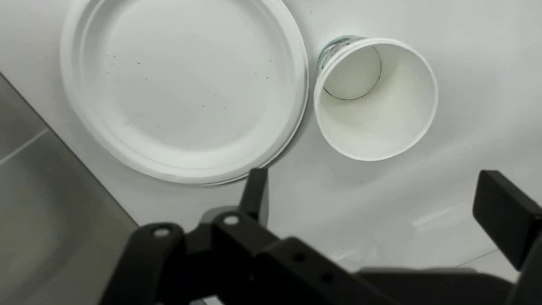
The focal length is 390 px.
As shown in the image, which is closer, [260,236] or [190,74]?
[260,236]

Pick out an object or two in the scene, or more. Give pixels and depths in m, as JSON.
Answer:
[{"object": "white paper cup", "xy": [374, 106], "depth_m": 0.383}]

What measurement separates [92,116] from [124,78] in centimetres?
5.0

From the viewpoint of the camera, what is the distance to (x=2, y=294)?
302 millimetres

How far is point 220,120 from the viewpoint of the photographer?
404 mm

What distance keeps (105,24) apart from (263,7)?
0.146 meters

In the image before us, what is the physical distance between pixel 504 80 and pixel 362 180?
18.2cm

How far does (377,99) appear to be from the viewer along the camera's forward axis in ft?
1.261

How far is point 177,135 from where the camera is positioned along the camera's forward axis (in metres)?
0.412

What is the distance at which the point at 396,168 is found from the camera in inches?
16.99

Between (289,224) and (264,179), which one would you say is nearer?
(264,179)

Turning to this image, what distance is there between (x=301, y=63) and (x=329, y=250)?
246 mm

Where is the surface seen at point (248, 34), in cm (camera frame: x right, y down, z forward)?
(-2.1, -11.1, 36.4)

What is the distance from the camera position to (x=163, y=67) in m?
0.381

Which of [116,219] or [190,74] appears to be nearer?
[190,74]

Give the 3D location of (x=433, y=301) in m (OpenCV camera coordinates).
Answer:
(0.036, 0.033, 0.084)

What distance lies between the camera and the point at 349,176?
43.7cm

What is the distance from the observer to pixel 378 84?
0.386 metres
